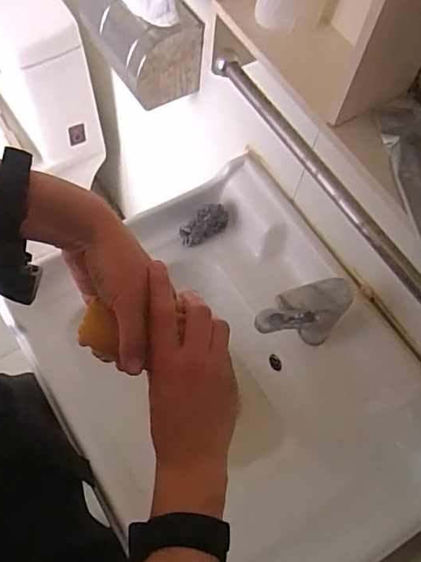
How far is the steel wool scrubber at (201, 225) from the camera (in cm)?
81.4
